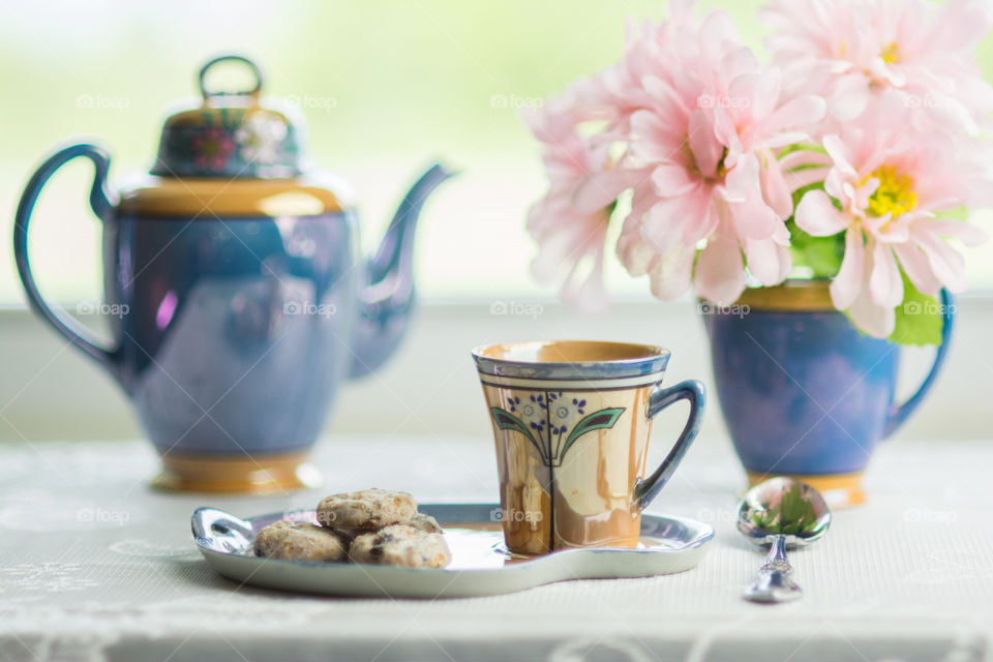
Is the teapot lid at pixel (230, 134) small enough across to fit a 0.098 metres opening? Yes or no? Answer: yes
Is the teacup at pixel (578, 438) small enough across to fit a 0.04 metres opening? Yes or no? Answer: no
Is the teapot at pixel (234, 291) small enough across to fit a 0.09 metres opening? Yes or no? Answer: no
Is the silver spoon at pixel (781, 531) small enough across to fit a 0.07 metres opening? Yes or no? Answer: yes
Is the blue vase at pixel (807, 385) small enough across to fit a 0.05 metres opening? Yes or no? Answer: no
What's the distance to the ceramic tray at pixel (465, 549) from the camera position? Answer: 630 millimetres
